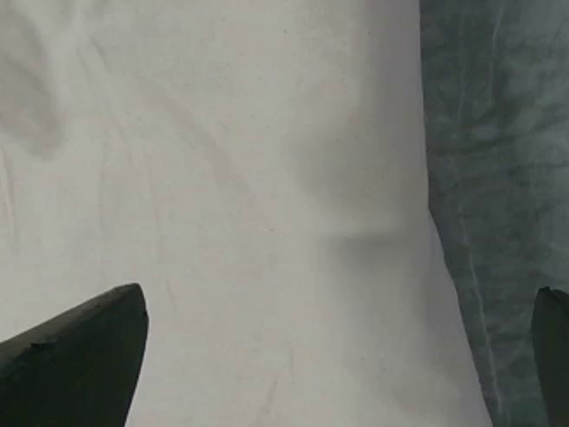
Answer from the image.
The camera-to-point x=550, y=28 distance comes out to 0.214 m.
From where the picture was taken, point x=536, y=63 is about 0.219 m away.
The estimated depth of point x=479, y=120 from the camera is 0.233 m.
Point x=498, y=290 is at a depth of 0.248 m.
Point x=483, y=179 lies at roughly 0.238 m from the camera.
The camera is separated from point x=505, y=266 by 0.244 m.
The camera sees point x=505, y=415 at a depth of 0.263 m.
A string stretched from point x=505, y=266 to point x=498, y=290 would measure 0.010 m.
